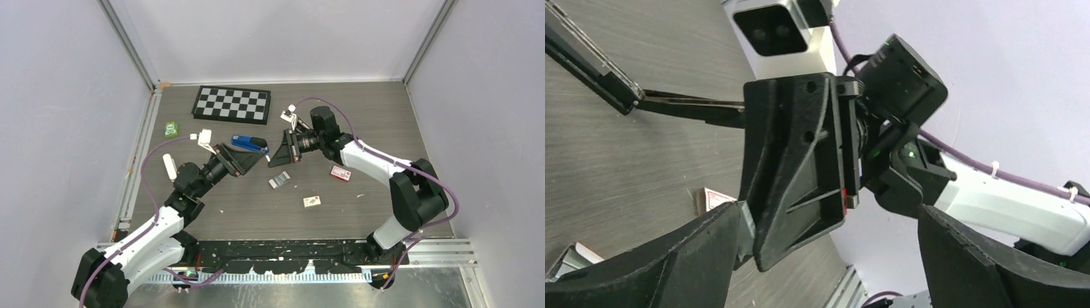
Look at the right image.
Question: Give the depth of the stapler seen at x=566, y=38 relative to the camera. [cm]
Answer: I'd estimate 38.5 cm.

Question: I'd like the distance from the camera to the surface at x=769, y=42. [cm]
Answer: The depth is 24.7 cm.

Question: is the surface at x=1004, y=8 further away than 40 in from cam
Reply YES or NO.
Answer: NO.

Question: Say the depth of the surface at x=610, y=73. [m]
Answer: Roughly 0.414 m.

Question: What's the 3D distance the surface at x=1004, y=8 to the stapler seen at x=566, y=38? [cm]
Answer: approx 72.2 cm

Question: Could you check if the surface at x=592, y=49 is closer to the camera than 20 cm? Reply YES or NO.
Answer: NO.

